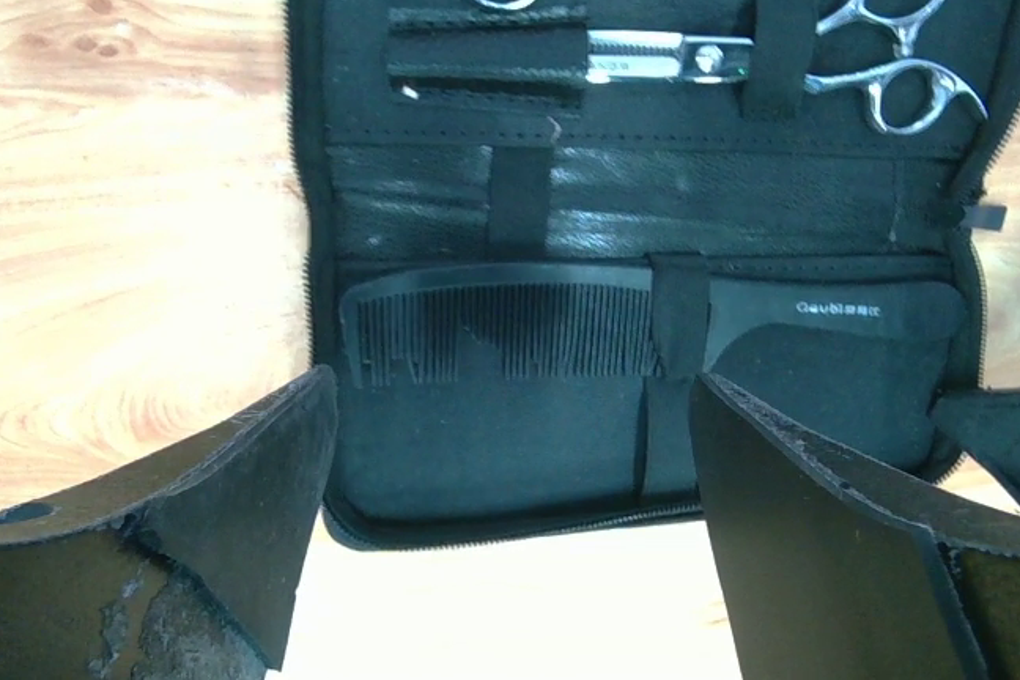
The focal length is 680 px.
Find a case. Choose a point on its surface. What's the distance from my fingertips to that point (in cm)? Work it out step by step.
Where the fingertips would meet: at (512, 388), depth ≈ 14.9 cm
Case: at (592, 240), depth ≈ 20.4 cm
Ahead = object depth − fingertip depth = 20.4 − 14.9 = 5.5 cm
Right of the fingertips ≈ 2.3 cm
Down from the fingertips ≈ -3.8 cm
Distance = √(ahead² + right² + down²) = √(5.5² + 2.3² + (-3.8)²) = 7.1 cm
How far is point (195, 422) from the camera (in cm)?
20.4
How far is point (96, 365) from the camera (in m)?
0.194
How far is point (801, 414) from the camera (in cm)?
23.1
